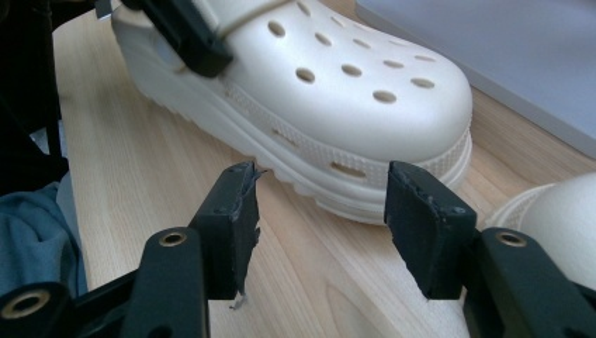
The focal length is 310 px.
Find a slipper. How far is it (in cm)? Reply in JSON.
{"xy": [333, 100], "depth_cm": 13.5}
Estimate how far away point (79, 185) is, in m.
0.240
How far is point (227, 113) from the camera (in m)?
0.171
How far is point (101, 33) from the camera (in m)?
0.361
